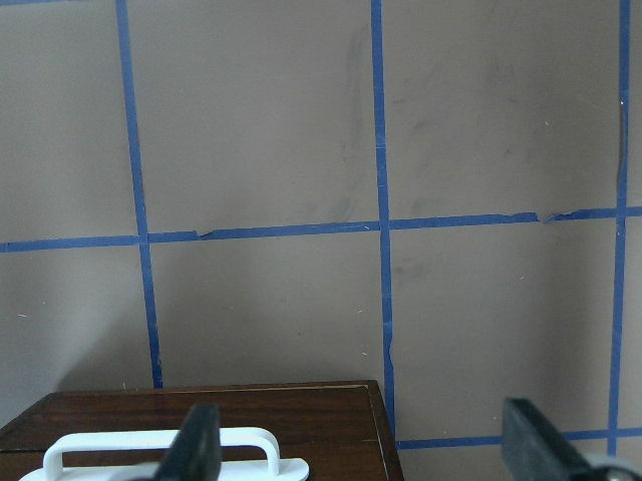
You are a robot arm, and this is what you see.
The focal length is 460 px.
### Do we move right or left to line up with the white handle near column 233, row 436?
Left.

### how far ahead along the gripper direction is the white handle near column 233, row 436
Still 15.3 cm.

